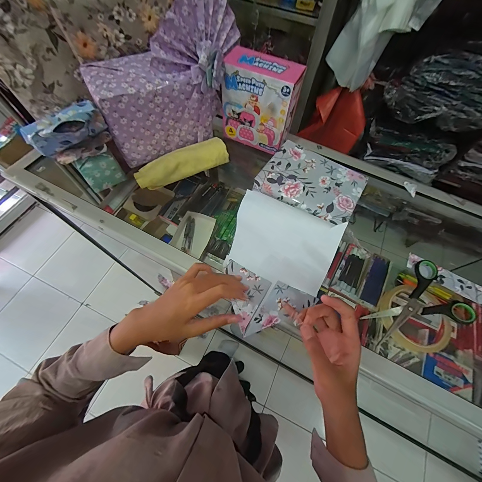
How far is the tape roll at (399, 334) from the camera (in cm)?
33.0
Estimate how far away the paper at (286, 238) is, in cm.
33.5
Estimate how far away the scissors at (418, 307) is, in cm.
32.7
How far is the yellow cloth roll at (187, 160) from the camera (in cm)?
41.7
